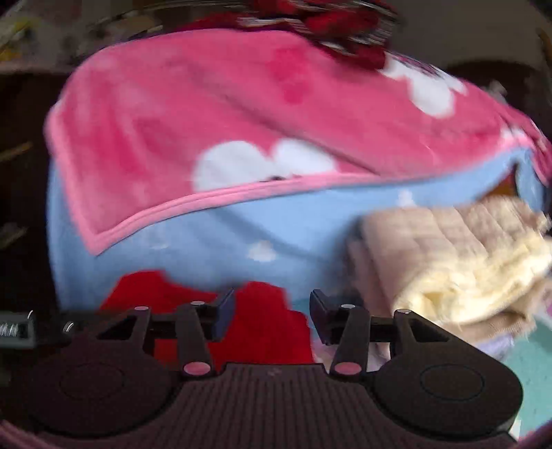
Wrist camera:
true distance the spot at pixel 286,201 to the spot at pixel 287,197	5 mm
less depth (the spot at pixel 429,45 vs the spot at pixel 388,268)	the spot at pixel 388,268
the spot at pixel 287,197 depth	300 mm
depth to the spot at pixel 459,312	189 mm
